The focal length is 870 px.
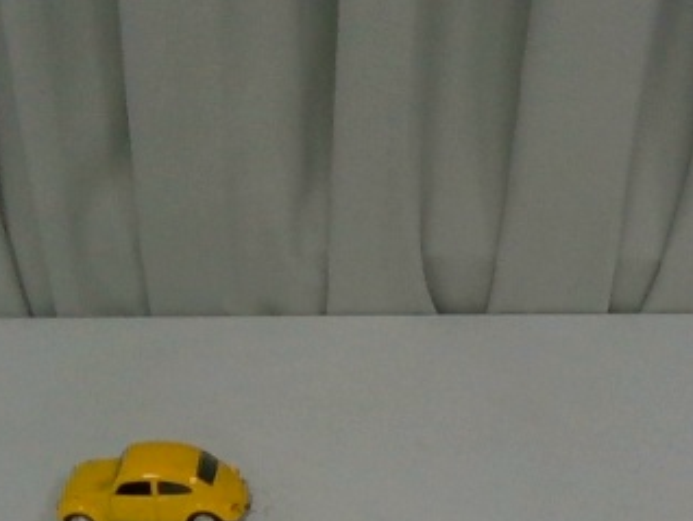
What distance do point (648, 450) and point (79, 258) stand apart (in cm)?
42.6

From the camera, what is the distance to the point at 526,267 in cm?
65.4

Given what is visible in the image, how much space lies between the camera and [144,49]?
569mm

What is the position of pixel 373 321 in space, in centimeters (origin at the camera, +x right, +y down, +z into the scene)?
(2.1, 4.9, 67.7)

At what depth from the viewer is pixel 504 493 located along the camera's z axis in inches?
19.75

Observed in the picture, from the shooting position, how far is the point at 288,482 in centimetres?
50.9

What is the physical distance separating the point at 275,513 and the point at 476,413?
0.562ft

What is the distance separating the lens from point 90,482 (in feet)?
1.45

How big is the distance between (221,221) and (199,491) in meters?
0.24

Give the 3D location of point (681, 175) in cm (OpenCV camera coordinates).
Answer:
(24.0, -5.9, 64.0)

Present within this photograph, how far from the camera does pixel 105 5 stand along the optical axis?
57.7 centimetres

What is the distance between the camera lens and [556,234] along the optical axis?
64.1 cm

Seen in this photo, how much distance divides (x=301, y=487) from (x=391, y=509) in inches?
2.20

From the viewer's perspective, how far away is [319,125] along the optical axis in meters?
0.61

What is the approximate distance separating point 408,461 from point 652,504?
145mm

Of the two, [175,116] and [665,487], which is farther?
[175,116]

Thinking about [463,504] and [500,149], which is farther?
[500,149]

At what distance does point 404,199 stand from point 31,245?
0.28 metres

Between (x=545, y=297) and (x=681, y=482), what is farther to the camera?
(x=545, y=297)

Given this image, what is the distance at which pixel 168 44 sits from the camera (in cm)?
56.9

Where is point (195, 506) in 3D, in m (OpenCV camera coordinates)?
(-0.079, 0.129, 0.440)
